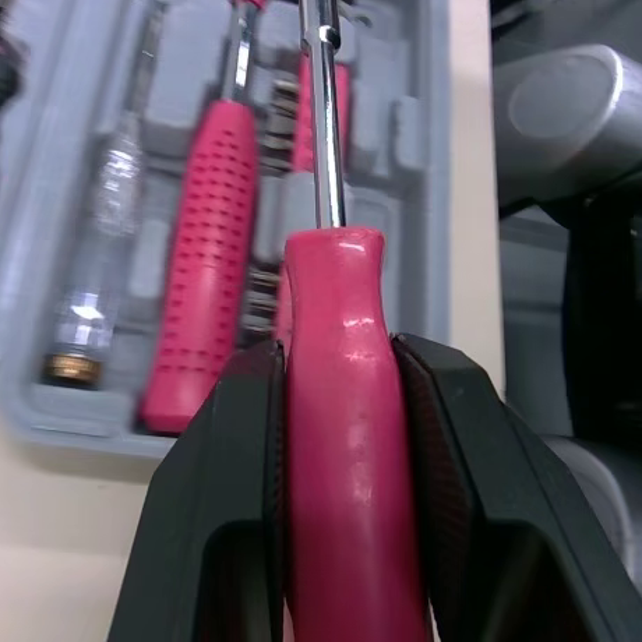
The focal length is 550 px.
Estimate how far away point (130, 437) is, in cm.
13.5
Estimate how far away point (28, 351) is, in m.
0.137
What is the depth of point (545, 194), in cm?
34.0
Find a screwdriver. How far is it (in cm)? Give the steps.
Position in the image: (217, 217)
Opposite edges: (182, 196), (253, 209)
Span in pixels = sqrt((253 - 182)^2 + (209 - 196)^2) = 72 px
Actual span ≈ 2.1 cm
Depth = focal length * actual span / span in pixels = 550 * 2.1 / 72 = 16.0 cm
